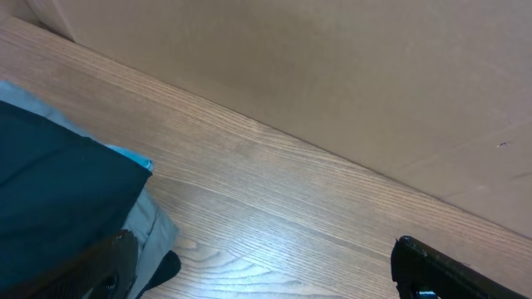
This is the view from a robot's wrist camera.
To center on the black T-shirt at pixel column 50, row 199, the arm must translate left.
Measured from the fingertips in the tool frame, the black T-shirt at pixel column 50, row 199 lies 22.5 cm left, 9.6 cm down and 15.5 cm forward.
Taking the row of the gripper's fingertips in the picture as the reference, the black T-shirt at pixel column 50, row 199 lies above it.
